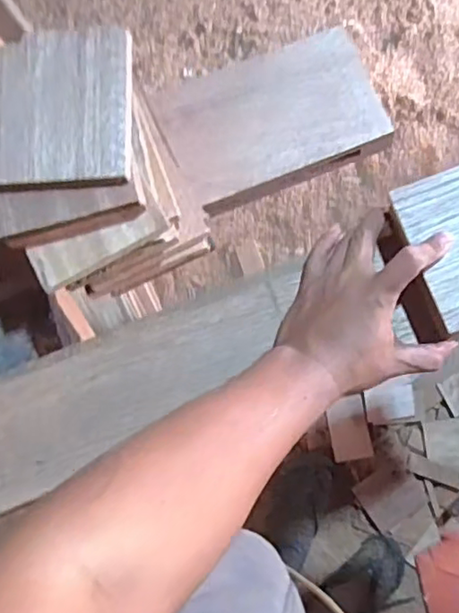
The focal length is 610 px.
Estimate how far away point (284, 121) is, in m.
0.593
